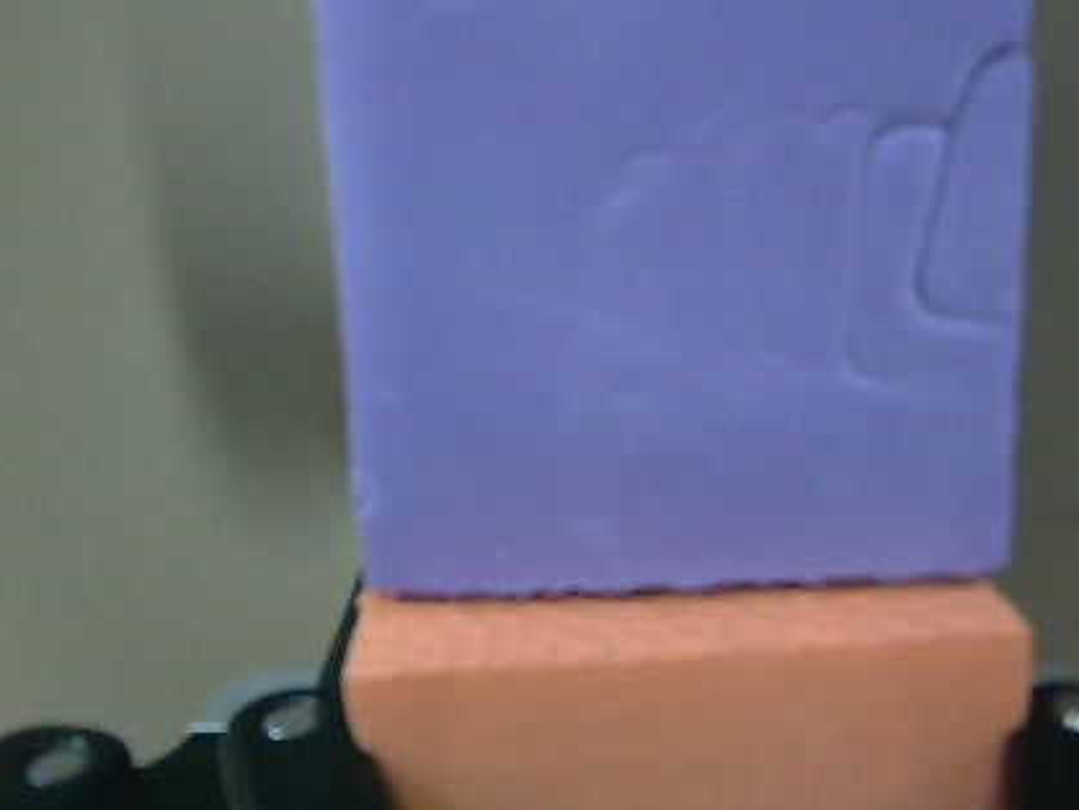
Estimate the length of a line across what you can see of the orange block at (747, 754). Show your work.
Real span ≈ 5.9 cm
Edges: (370, 754), (1005, 754)
Apparent span = 1005 − 370 = 635 px
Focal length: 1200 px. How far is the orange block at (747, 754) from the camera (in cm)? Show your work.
Distance = focal length × real span ÷ apparent span = 1200 × 5.9 ÷ 635 = 11.1 cm
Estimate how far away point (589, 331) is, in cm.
11.0
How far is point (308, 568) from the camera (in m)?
0.179
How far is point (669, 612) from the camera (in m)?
0.114
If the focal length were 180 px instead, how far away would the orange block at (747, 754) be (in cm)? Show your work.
Distance = focal length × real span ÷ apparent span = 180 × 5.9 ÷ 635 = 1.7 cm
